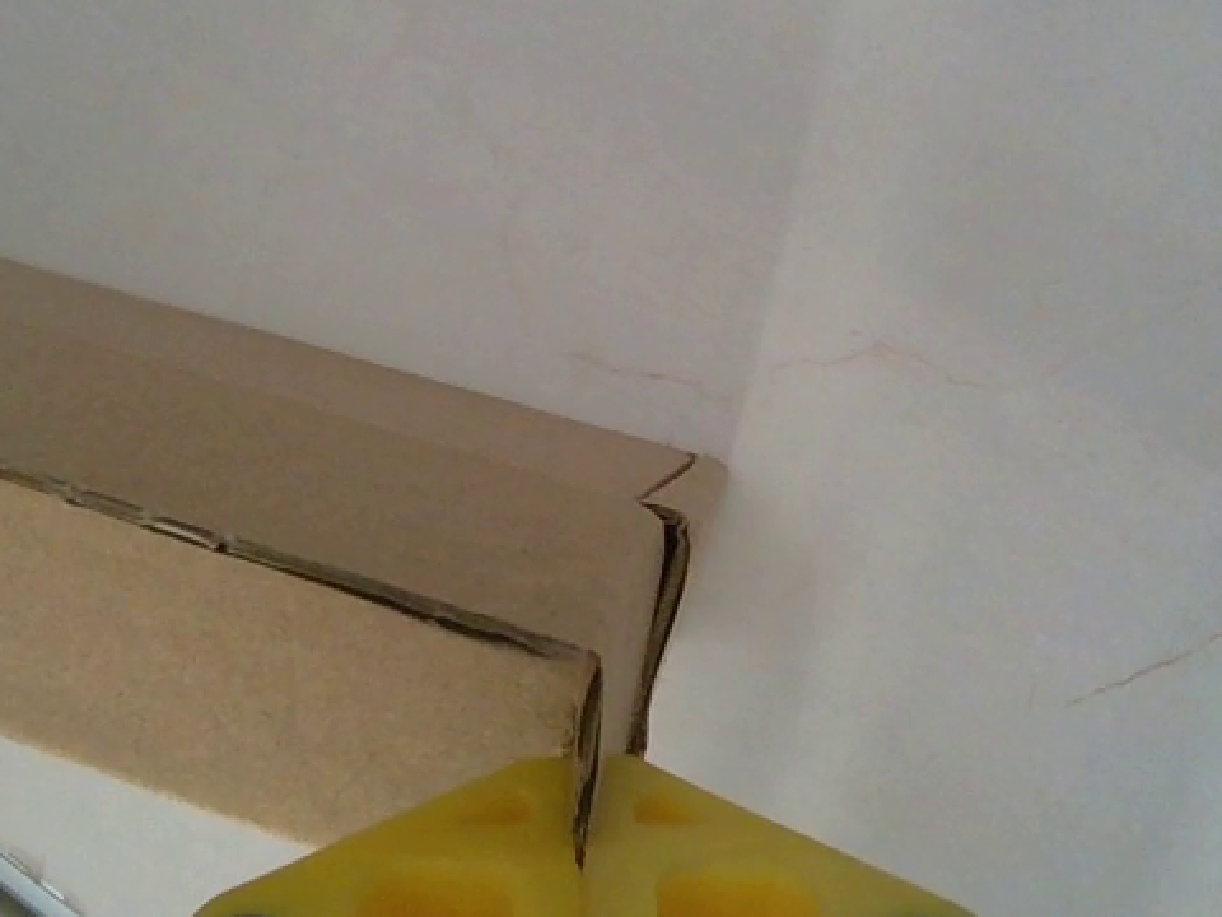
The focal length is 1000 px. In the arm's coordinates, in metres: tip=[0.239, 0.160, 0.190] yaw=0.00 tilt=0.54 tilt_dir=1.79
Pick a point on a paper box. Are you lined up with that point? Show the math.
Paper box: pixel (143, 579)
Going straight down, the gripper lands at: (662, 615)
Error right in the picture ≈ -0.056 m
Error up in the picture ≈ 0.019 m
Picture right, in the arm's axes = (cos(yaw), sin(yaw)) = (cos(0.00), sin(0.00)) = (1.000, 0.000)
Picture up, in the arm's axes = (-sin(yaw), cos(yaw)) = (0.000, 1.000)
Move = error right × picture right + error up × picture up = -0.056 × (1.000, 0.000) + 0.019 × (0.000, 1.000) = (-0.056, 0.019) m
New position = tip + move = (0.239, 0.160) + (-0.056, 0.019) = (0.183, 0.179) m
Length of the move = √((-0.056)² + 0.019²) = 0.059 m
Lined up (within 0.02 m)? 0.059 ≥ 0.02, so no
